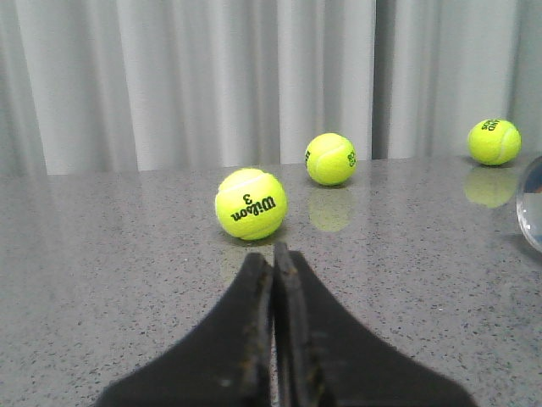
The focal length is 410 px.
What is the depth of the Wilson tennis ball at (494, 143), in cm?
58.3
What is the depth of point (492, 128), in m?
0.575
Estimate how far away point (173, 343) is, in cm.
25.7
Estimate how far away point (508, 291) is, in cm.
29.7
